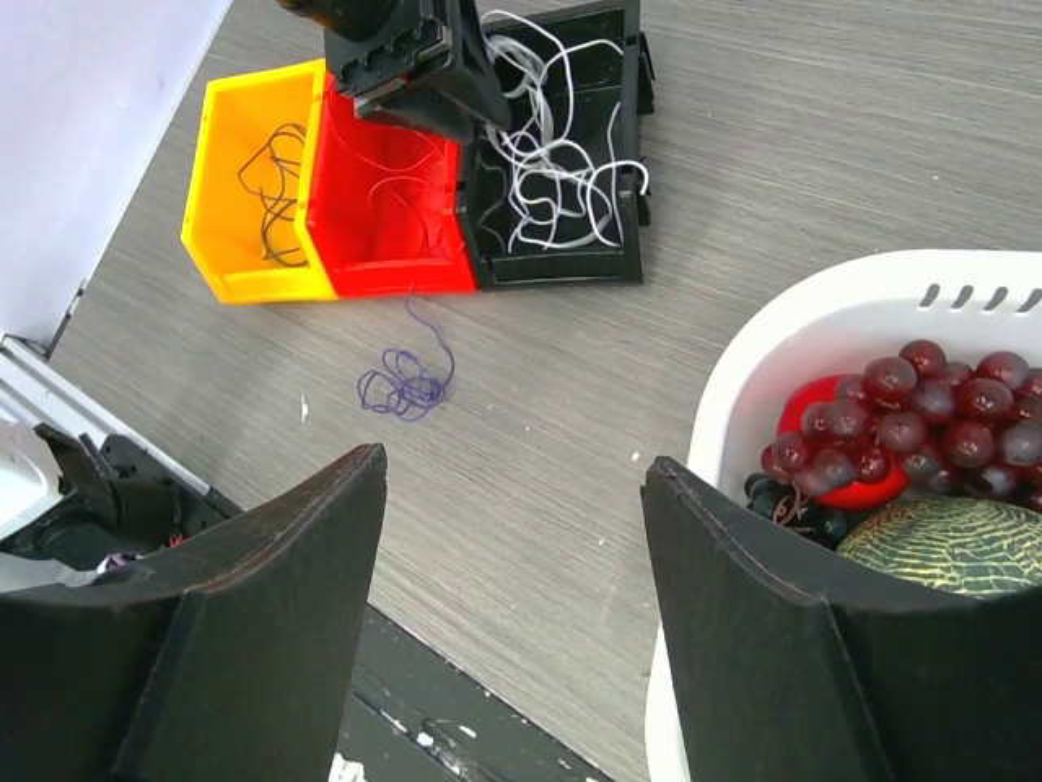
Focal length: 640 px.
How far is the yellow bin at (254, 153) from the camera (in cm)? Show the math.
Real size ≈ 18.4 cm
Edge pixels: (250, 74), (261, 301)
Apparent size = √((261 - 250)² + (301 - 74)²) = 227 px
Distance from the camera = focal length × real size / apparent size = 640 × 18.4 / 227 = 51.9 cm
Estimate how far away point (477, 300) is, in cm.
49.5
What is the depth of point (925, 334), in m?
0.30
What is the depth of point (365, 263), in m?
0.48
